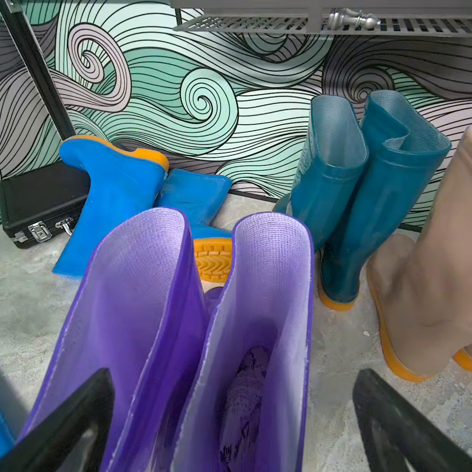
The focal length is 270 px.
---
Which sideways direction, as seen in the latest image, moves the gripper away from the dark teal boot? left
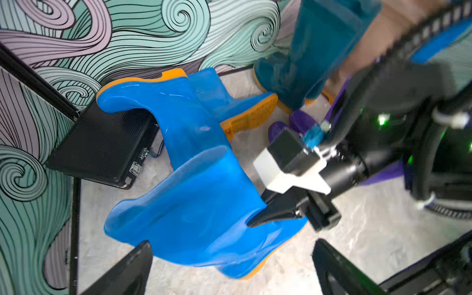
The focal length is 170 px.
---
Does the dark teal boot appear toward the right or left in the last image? right
